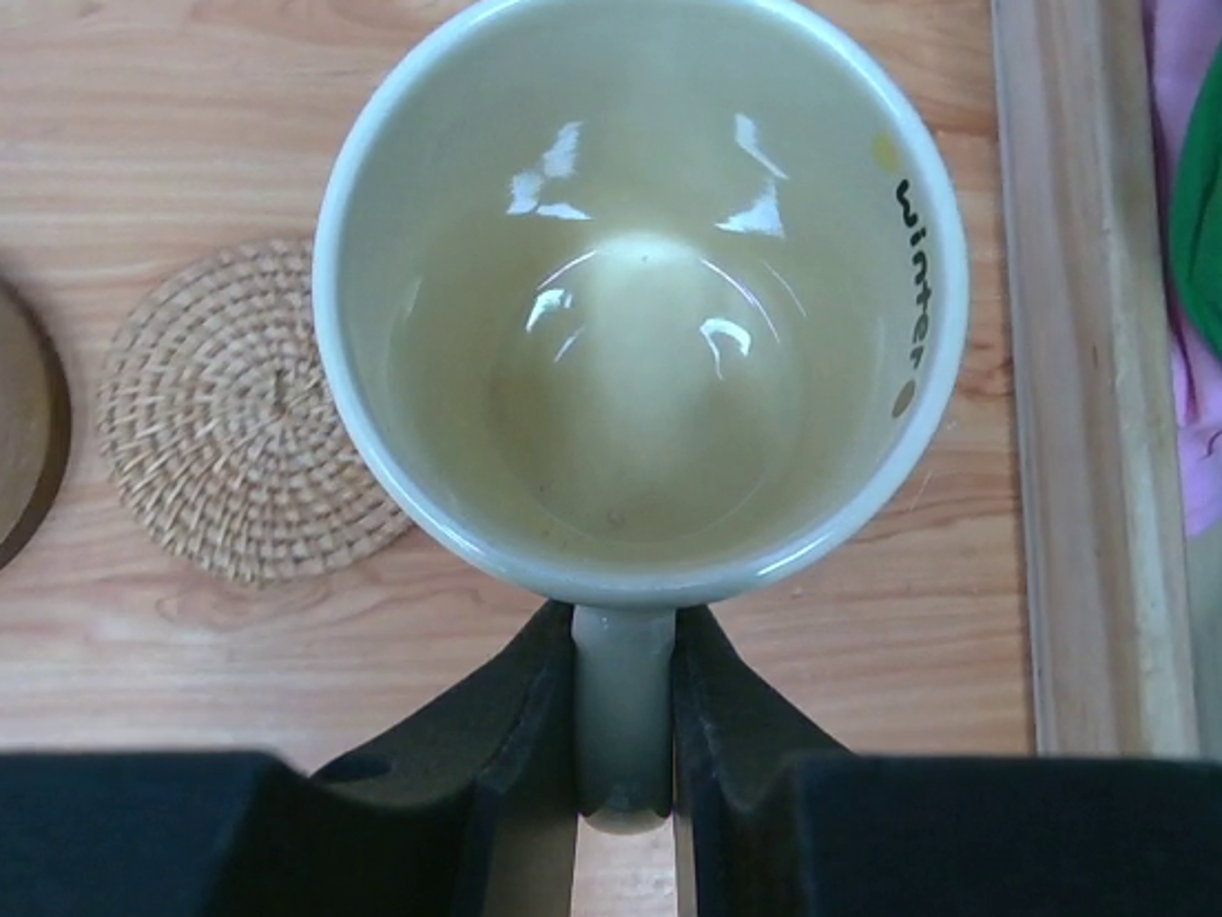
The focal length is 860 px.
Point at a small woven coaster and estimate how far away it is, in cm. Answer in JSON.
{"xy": [233, 459], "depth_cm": 23.9}
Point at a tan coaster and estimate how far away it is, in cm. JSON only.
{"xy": [16, 393], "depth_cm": 22.8}
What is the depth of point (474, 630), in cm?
24.8
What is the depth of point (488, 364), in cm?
13.6
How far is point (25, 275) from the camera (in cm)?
23.9
